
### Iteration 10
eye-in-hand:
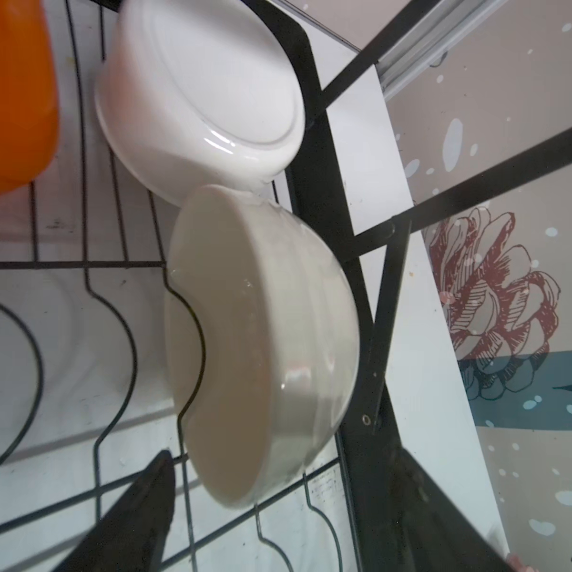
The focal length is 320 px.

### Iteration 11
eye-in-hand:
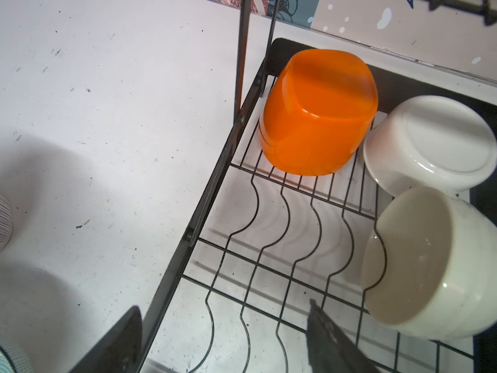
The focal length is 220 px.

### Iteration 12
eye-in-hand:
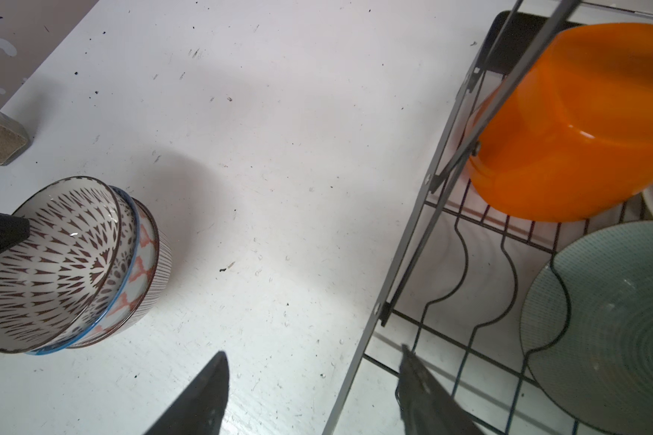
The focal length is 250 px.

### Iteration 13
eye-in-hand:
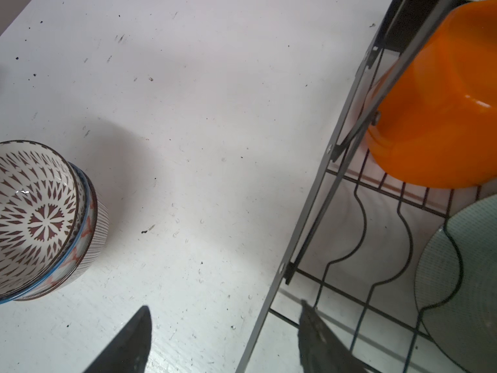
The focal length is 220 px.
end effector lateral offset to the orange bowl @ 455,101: Right by 14.1 cm
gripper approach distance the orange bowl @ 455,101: 7.8 cm
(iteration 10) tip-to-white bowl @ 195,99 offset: Left by 3.8 cm, up by 9.1 cm and forward by 10.3 cm
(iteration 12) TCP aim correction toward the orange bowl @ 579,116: Right by 14.9 cm and up by 7.3 cm
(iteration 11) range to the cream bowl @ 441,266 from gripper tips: 14.9 cm
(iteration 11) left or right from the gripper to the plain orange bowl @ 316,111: Right
